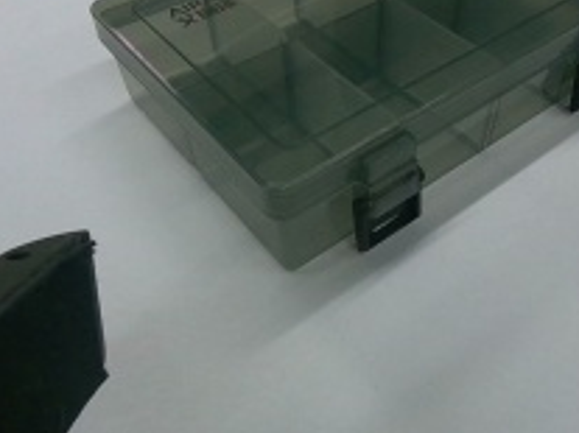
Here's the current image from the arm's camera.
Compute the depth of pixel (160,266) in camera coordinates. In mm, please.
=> It's about 239 millimeters away.
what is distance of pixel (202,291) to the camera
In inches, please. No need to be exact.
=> Estimated at 9 inches.
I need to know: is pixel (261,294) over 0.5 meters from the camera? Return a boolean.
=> false
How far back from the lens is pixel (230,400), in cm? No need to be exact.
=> It's roughly 20 centimeters from the lens.
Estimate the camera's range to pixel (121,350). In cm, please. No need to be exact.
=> The depth is 22 centimeters.
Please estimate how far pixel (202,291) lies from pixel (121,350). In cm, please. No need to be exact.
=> Approximately 3 centimeters.
